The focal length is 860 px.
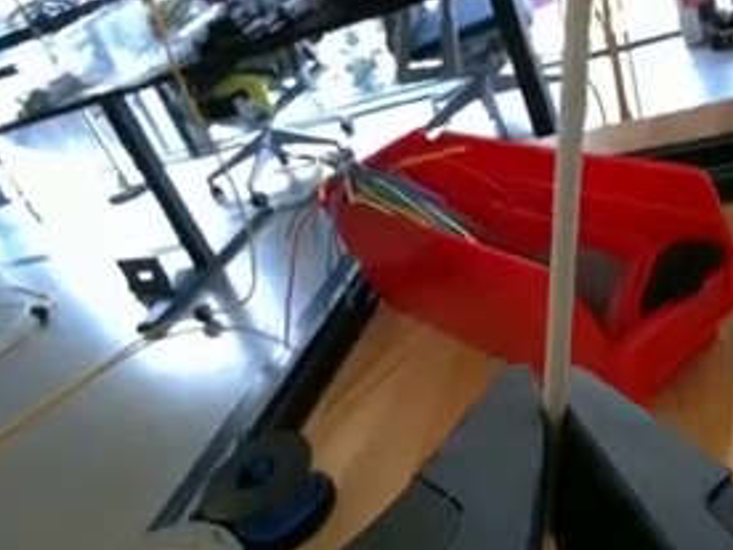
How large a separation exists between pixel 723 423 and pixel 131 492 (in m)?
1.855

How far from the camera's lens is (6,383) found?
2790 mm

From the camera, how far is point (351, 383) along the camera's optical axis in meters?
0.509

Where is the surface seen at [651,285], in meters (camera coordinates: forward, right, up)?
(0.375, 0.128, -0.005)

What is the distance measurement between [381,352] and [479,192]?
112 millimetres

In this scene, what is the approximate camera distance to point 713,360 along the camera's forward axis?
39.4 centimetres

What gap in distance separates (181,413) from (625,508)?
223.6 cm

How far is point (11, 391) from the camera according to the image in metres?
2.716

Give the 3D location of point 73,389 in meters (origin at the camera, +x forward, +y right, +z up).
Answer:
(2.566, -0.838, -0.330)

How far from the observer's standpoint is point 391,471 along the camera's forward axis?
0.434 m

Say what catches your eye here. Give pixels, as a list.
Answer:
- white cord (574, 81)

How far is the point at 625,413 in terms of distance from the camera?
0.088 metres

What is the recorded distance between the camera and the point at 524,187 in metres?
0.463

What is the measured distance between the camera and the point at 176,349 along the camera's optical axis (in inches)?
99.39
